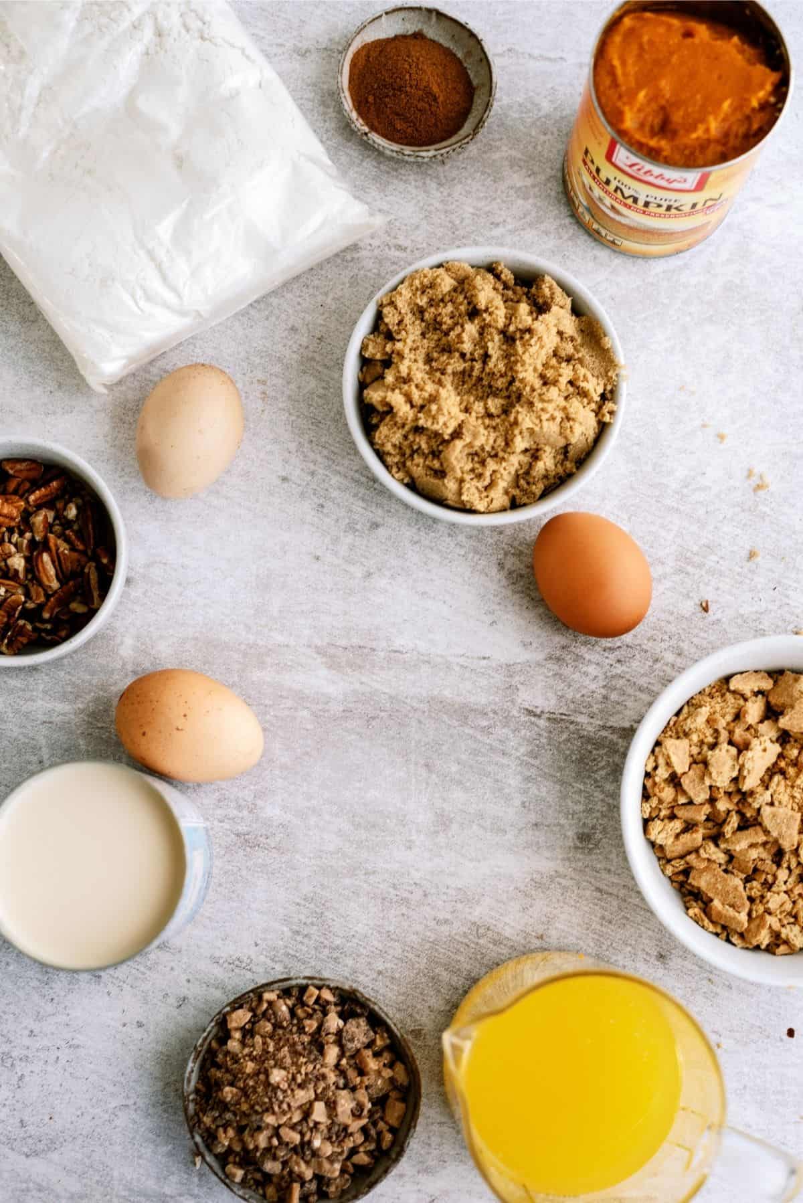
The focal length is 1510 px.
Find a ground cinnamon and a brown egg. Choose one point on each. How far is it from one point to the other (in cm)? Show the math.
Ground cinnamon: at (411, 89), depth ≈ 61.9 cm
Brown egg: at (188, 726), depth ≈ 57.6 cm
Offset across the image ≈ 27.2 cm
Depth offset = 61.9 − 57.6 = 4.3 cm
Total distance = √(offset across the image² + depth offset²) = √(27.2² + 4.3²) = 27.5 cm
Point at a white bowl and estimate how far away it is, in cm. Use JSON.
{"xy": [521, 273], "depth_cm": 60.3}
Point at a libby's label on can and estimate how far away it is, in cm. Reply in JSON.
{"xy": [643, 190], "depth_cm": 56.2}
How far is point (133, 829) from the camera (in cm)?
58.4
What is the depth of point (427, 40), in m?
0.629
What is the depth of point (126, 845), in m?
0.584
